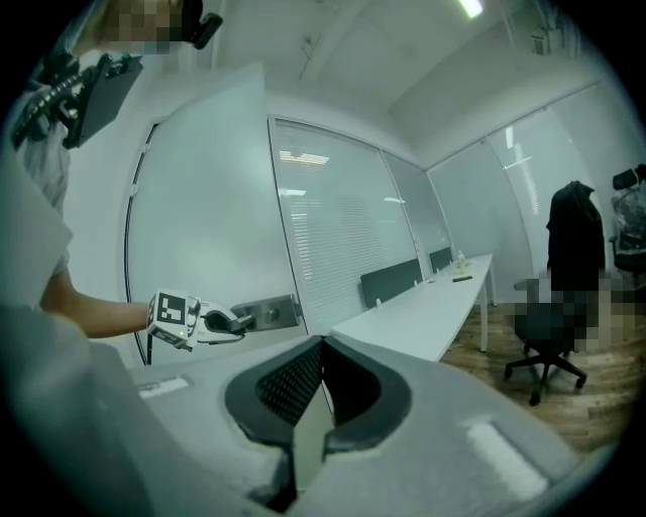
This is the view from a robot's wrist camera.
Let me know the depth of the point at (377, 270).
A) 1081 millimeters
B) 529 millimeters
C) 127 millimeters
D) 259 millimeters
A)
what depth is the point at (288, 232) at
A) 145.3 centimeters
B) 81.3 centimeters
B)
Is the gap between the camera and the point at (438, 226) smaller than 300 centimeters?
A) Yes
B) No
A)
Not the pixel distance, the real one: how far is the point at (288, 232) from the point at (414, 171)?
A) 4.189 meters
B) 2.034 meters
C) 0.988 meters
B)
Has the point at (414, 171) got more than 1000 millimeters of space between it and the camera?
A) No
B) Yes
B)
